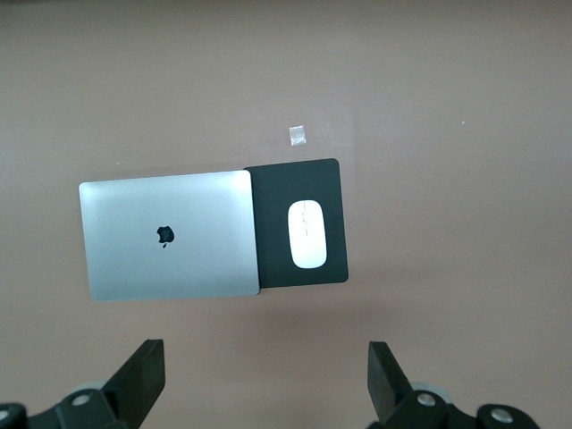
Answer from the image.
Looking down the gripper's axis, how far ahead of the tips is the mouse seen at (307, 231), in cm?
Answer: 41.4
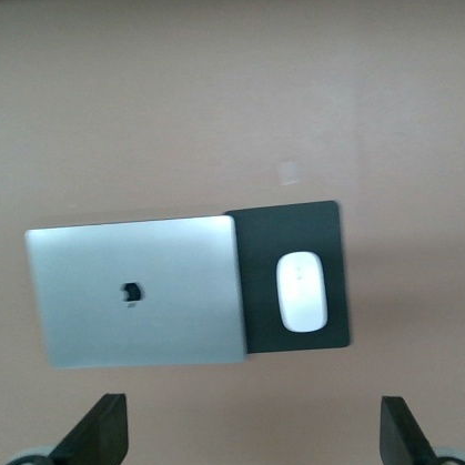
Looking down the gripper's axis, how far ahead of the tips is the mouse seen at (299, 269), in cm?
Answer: 43.0
